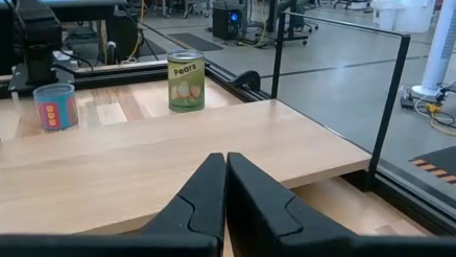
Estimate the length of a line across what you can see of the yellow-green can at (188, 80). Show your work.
True size: about 6.1 cm
Opposite edges: (168, 81), (203, 80)
Size in the image = sqrt((203 - 168)^2 + (81 - 80)^2) = 35 px
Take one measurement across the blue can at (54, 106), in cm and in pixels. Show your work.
True size: about 5.8 cm
Opposite edges: (37, 110), (75, 103)
Size in the image = sqrt((75 - 37)^2 + (110 - 103)^2) = 39 px
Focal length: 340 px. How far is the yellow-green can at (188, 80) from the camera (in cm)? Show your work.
Distance from the camera = focal length * true size / size in the image = 340 * 6.1 / 35 = 59.3 cm
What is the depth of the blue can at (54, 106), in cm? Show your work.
Distance from the camera = focal length * true size / size in the image = 340 * 5.8 / 39 = 50.6 cm
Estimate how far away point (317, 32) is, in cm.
524.8
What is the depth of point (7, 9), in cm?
102.9
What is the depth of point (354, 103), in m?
2.989
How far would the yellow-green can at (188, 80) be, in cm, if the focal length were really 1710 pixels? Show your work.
Distance from the camera = focal length * true size / size in the image = 1710 * 6.1 / 35 = 298.0 cm
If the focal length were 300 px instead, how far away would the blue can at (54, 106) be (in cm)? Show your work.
Distance from the camera = focal length * true size / size in the image = 300 * 5.8 / 39 = 44.6 cm
